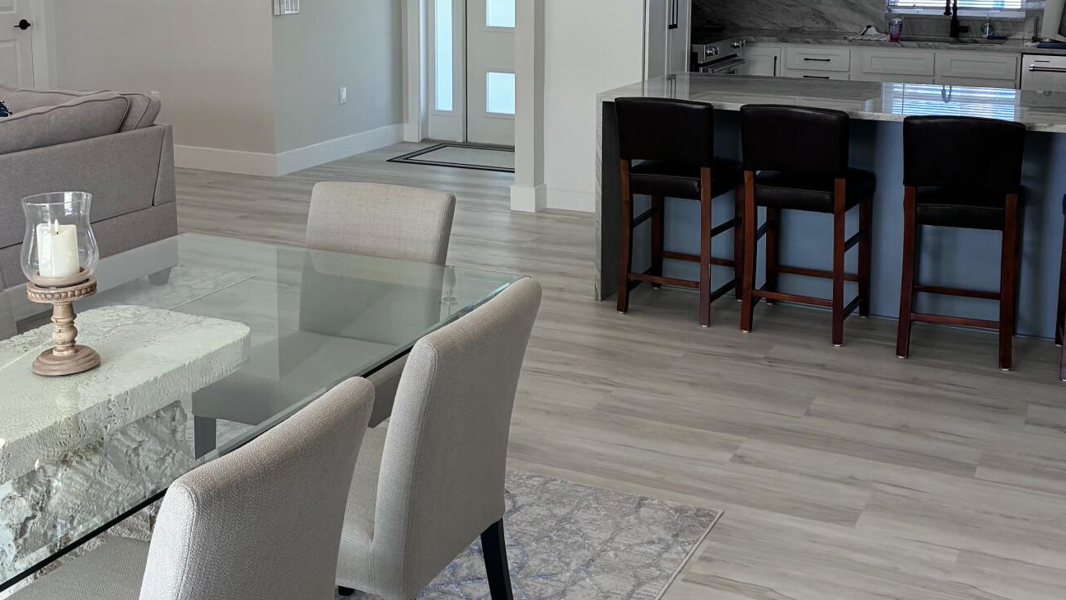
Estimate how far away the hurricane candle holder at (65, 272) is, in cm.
236.5
